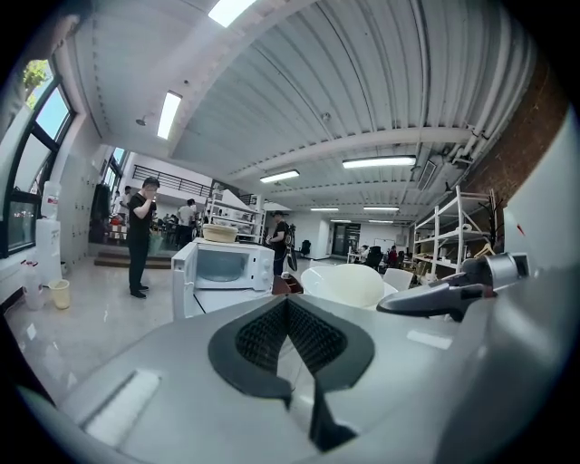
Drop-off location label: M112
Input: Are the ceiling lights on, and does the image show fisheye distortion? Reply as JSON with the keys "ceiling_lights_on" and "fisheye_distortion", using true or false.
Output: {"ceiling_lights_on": true, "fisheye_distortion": true}
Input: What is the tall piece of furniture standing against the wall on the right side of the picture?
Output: It is a shelving rack with several open shelves.
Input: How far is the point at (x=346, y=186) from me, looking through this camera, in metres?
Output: 3.72 m
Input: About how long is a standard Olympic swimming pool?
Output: A standard Olympic swimming pool is 50 metres long.
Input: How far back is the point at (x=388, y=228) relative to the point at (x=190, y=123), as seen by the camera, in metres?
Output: 3.21 m
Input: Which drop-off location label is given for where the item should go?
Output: The drop-off location label is M112.
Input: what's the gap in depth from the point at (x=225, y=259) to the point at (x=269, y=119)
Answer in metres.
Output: 1.02 m
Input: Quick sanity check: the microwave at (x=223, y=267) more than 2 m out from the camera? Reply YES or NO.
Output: NO
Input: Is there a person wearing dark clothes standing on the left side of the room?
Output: Yes, there is.
